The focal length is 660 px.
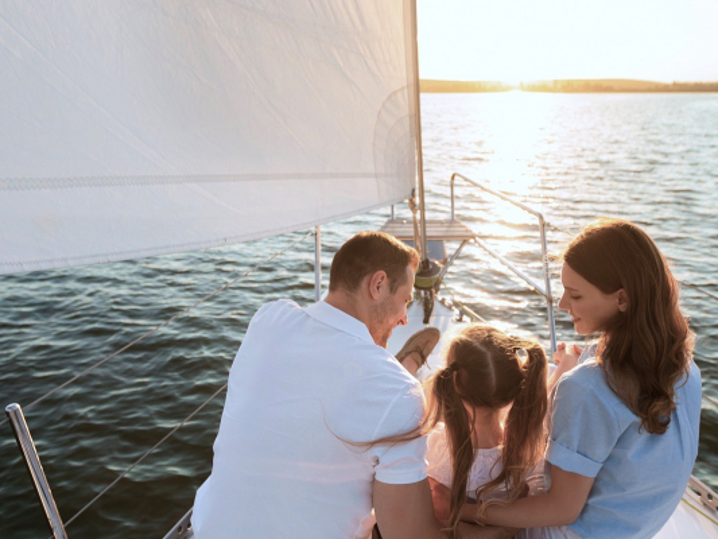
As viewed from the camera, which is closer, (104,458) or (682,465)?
(682,465)

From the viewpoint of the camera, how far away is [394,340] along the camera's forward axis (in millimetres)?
3239

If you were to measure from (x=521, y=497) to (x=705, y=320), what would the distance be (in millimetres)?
5585

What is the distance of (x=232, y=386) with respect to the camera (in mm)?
1326

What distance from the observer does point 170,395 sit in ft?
15.9

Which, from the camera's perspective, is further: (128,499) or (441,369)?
(128,499)

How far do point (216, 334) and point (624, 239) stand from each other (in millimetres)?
5087

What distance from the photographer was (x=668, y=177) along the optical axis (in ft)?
53.8

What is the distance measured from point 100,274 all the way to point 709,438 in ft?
21.6

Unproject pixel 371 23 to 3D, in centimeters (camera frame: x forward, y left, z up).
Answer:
(235, -5, 87)

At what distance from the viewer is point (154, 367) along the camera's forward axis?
208 inches

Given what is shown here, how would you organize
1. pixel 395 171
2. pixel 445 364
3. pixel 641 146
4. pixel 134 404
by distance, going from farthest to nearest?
pixel 641 146 → pixel 134 404 → pixel 395 171 → pixel 445 364

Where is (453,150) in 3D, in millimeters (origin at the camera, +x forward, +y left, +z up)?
(23402, -3409, 4249)

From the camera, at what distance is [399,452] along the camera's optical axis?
117 centimetres

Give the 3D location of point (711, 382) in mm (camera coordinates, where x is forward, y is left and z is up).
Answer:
(4890, -2702, -858)

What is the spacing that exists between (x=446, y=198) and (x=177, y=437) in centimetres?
901

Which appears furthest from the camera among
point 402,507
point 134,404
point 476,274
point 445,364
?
point 476,274

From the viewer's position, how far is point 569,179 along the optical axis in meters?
16.5

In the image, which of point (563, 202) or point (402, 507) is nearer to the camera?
point (402, 507)

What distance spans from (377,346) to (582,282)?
1.40ft

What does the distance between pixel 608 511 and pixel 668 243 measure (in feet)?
30.3

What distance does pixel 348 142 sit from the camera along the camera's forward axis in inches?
92.6

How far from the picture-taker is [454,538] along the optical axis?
1.32 m
